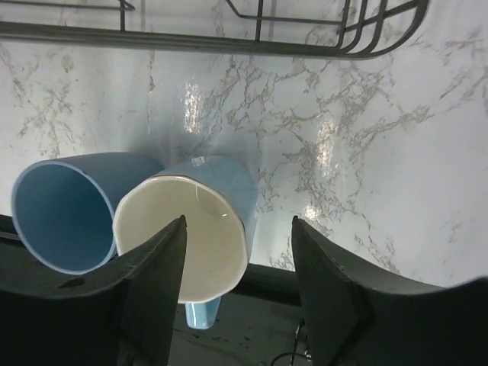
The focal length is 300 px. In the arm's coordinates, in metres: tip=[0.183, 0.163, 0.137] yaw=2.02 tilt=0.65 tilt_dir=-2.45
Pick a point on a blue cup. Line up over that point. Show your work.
Blue cup: at (210, 190)
Spot straight below the gripper: (243, 215)
Gap right in the picture: about -0.018 m
Gap up in the picture: about 0.014 m
Picture right, in the arm's axes = (cos(yaw), sin(yaw)) = (cos(2.02), sin(2.02)) = (-0.434, 0.901)
Picture up, in the arm's axes = (-sin(yaw), cos(yaw)) = (-0.901, -0.434)
Move = gap right * picture right + gap up * picture up = -0.018 * (-0.434, 0.901) + 0.014 * (-0.901, -0.434) = (-0.005, -0.022) m
Target = tip + move = (0.183, 0.163) + (-0.005, -0.022) = (0.178, 0.141) m
Distance to move = sqrt((-0.005)^2 + (-0.022)^2) = 0.023 m
Already lined up (within 0.02 m)? 0.023 >= 0.02, so no
